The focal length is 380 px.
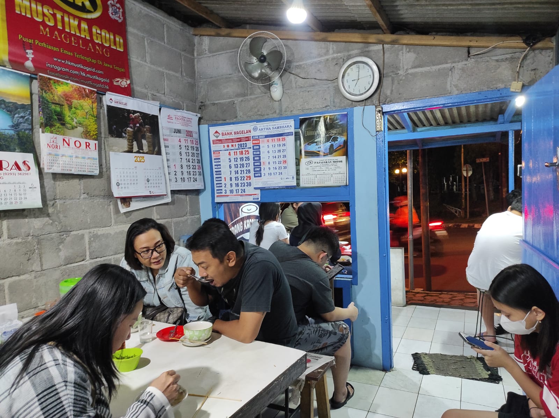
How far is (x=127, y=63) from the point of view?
2951 millimetres

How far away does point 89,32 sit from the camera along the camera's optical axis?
268 centimetres

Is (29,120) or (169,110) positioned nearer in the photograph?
(29,120)

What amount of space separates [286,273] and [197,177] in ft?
5.02

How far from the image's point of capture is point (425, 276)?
602 centimetres

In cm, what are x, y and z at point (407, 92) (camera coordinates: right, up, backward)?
(99, 90, -290)

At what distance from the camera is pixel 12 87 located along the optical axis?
2191 millimetres

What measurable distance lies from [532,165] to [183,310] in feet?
7.80

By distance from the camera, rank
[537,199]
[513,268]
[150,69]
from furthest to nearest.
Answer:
[150,69], [537,199], [513,268]

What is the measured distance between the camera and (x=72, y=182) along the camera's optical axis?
100 inches

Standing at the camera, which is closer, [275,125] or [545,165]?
[545,165]

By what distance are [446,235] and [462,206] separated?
859 millimetres

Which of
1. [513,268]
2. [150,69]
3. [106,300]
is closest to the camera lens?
[106,300]

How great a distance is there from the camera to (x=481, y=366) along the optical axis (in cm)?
326

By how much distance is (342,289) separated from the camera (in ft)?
10.8

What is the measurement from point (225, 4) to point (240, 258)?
2158mm

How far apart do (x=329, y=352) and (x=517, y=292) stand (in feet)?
4.22

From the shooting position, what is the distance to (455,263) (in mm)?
7414

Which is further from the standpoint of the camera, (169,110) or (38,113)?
(169,110)

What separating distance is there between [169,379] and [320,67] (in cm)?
269

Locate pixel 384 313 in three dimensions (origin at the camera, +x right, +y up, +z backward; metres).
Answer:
(0.88, -0.87, -3.13)

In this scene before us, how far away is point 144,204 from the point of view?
306 centimetres

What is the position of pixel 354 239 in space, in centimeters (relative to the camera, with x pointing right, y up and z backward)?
(63, -26, -316)
